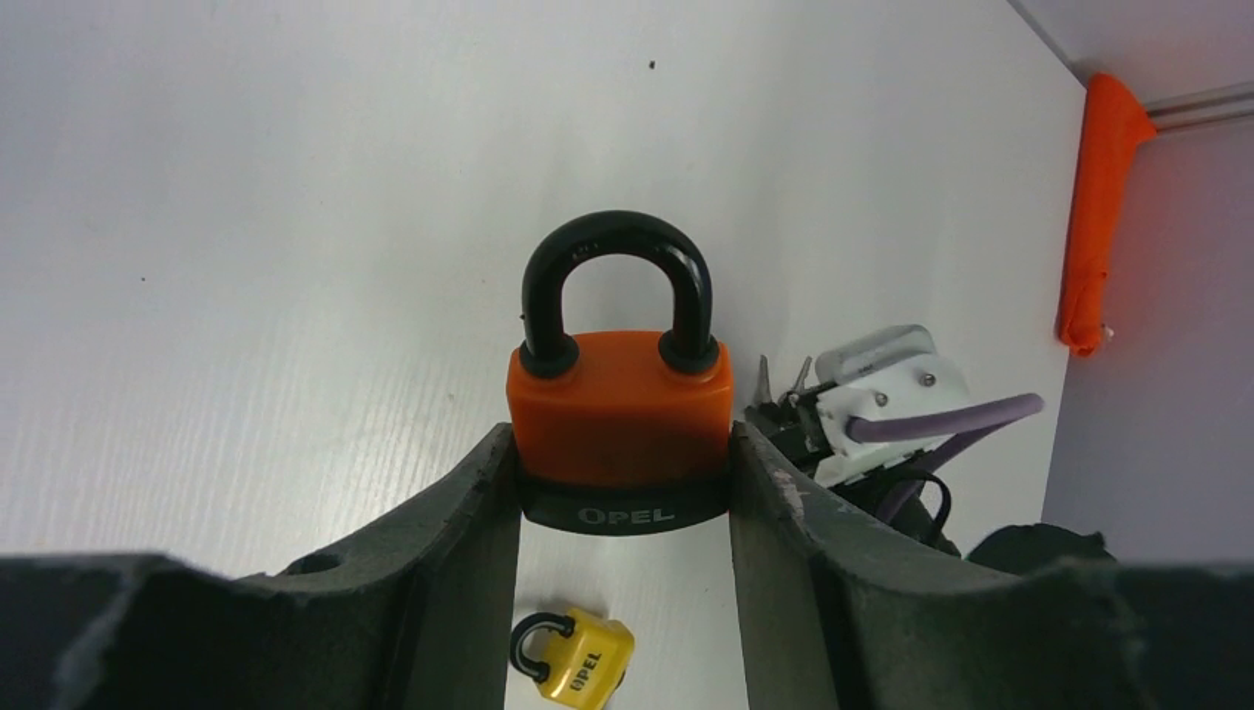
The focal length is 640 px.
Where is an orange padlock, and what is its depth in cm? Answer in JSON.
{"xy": [620, 392], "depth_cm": 12.1}
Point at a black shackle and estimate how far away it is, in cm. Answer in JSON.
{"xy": [607, 232], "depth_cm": 10.5}
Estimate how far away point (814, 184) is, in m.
0.441
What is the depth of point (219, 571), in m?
0.263
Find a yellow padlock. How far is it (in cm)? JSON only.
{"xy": [577, 672], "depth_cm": 32.8}
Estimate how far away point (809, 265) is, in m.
0.444
